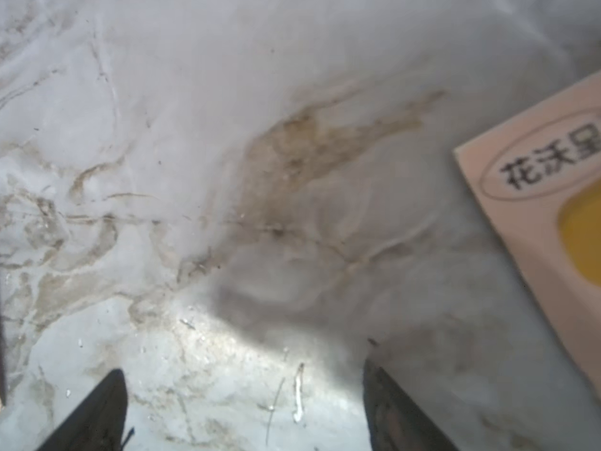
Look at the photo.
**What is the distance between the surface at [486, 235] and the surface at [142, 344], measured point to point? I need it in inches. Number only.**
4.7

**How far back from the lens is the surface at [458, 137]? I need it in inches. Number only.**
3.5

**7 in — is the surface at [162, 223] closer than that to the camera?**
yes

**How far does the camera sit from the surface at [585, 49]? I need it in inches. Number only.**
3.2

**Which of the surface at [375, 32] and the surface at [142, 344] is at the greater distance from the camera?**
surface at [142, 344]

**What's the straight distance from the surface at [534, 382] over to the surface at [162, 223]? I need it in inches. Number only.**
4.5

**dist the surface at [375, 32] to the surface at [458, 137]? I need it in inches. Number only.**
1.3

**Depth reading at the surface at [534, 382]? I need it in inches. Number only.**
3.8

